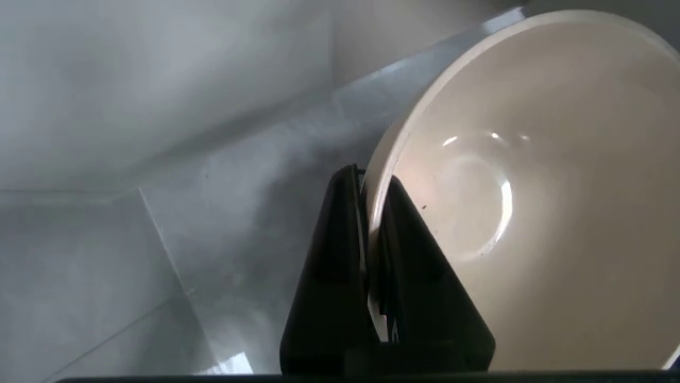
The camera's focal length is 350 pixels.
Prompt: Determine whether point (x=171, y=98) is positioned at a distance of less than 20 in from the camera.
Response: yep

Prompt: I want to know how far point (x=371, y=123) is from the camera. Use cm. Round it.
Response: 72 cm, roughly.

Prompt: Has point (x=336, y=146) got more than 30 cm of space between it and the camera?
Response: yep

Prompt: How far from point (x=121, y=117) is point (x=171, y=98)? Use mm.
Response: Close to 47 mm.

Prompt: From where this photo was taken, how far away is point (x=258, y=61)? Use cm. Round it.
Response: 33 cm from the camera.

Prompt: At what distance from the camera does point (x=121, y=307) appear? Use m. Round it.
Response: Its depth is about 0.53 m.

